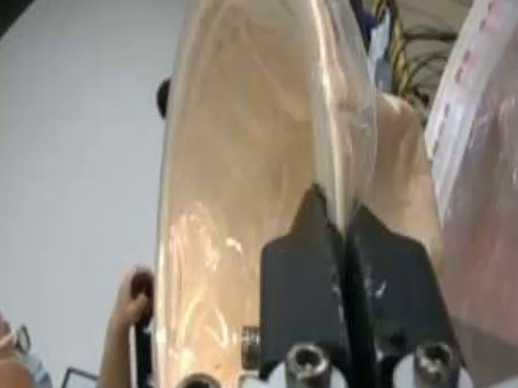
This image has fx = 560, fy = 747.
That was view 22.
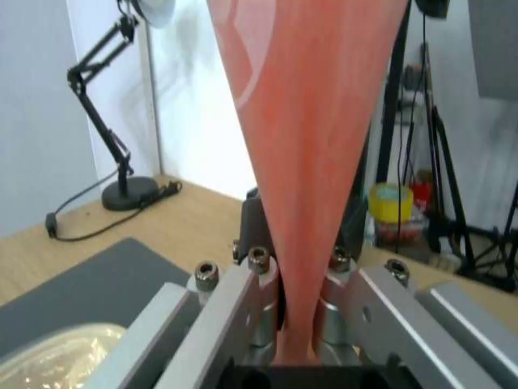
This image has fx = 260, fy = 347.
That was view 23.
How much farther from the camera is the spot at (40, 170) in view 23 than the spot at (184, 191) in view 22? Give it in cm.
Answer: 70 cm
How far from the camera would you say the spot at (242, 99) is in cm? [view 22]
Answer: 21 cm
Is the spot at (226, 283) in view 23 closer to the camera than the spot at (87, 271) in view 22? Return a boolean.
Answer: True
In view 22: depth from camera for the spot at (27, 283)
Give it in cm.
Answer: 357 cm
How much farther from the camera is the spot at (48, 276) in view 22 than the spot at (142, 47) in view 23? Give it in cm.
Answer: 287 cm
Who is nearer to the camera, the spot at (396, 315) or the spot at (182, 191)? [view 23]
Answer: The spot at (396, 315)
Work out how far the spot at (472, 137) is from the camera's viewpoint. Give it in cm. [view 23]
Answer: 203 cm
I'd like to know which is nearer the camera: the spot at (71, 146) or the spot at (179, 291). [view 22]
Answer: The spot at (179, 291)
